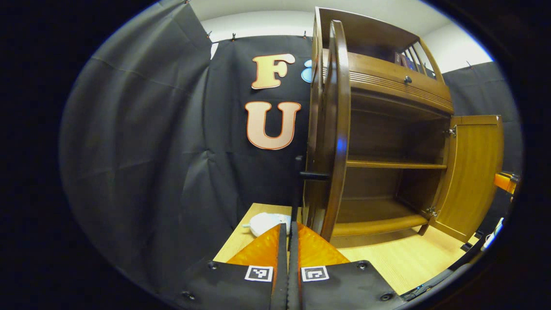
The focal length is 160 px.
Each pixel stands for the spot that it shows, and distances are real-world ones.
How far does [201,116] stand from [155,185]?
0.513 metres

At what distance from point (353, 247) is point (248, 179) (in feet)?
2.473

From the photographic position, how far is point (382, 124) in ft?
2.071

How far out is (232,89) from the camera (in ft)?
2.985

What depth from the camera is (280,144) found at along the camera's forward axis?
90.0cm

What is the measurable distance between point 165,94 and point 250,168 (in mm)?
706

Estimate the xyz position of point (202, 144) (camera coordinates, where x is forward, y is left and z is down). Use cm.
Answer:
(83.6, 42.8, -7.1)

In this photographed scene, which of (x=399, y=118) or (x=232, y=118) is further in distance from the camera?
(x=232, y=118)

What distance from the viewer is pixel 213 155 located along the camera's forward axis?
90.1 cm

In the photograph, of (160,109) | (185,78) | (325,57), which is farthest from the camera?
(185,78)

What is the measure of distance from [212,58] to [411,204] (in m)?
1.614

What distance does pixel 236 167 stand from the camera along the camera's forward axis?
987mm

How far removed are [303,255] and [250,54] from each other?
3.968 ft

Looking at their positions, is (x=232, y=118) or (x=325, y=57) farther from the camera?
(x=232, y=118)

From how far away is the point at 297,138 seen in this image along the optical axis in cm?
89.0

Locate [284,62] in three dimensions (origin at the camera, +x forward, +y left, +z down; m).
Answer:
(0.846, -0.050, -0.683)

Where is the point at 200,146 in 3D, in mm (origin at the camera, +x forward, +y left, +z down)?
(824, 434, -51)

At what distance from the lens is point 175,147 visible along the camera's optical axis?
0.672m

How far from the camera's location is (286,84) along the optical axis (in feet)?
2.800

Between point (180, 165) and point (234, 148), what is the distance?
1.198ft

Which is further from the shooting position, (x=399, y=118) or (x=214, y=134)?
(x=214, y=134)

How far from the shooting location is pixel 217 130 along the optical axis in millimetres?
908

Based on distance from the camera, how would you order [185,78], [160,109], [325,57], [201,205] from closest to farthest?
[325,57]
[160,109]
[185,78]
[201,205]
